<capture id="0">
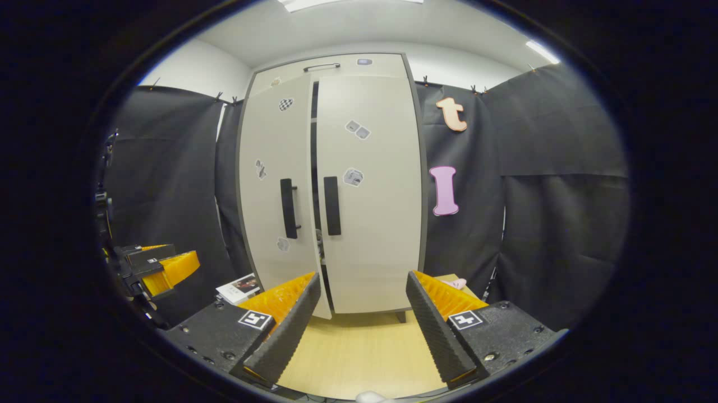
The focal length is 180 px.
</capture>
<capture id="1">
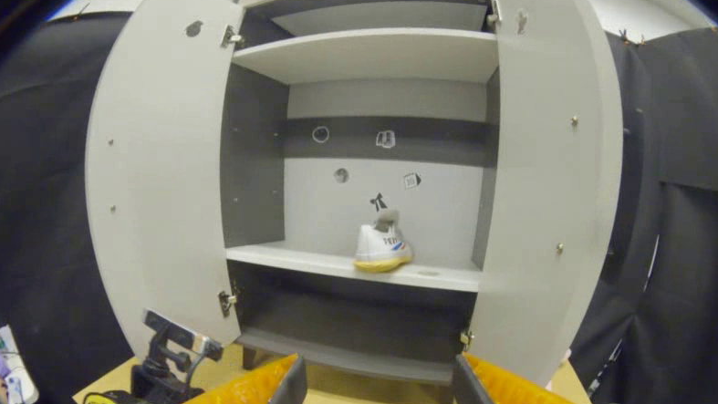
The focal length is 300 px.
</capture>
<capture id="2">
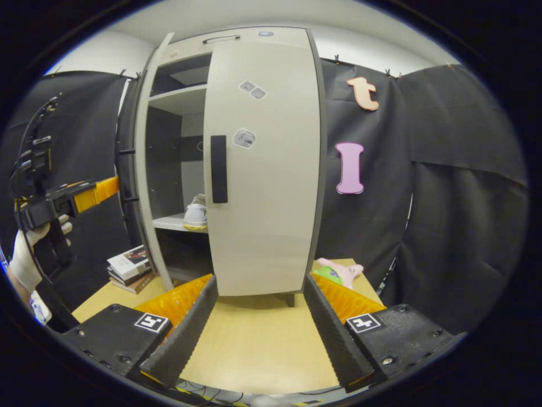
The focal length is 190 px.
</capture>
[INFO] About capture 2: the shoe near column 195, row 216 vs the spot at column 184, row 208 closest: shoe near column 195, row 216
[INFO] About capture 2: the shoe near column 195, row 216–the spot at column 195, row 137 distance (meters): 0.425
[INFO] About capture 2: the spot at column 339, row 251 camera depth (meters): 0.981
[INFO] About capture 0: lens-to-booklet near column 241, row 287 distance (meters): 0.582
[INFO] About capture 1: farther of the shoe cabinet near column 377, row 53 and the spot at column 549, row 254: shoe cabinet near column 377, row 53
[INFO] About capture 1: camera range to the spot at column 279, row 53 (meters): 0.491
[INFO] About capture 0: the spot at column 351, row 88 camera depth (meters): 0.366
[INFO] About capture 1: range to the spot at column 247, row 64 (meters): 0.521
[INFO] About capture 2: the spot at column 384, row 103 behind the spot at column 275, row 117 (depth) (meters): 0.386
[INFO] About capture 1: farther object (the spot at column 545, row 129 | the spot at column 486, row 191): spot at column 486, row 191
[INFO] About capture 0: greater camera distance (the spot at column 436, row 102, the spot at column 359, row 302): spot at column 436, row 102
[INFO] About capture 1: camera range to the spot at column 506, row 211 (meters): 0.312
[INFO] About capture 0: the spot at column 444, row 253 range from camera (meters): 0.948
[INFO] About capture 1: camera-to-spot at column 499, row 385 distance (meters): 0.093
